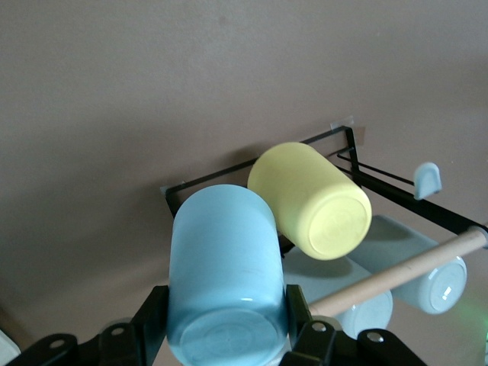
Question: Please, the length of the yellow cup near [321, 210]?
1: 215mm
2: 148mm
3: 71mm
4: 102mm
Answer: 4

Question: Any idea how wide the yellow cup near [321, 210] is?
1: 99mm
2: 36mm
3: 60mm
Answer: 3

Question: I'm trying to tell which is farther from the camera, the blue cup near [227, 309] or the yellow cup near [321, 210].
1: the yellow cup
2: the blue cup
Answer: 1

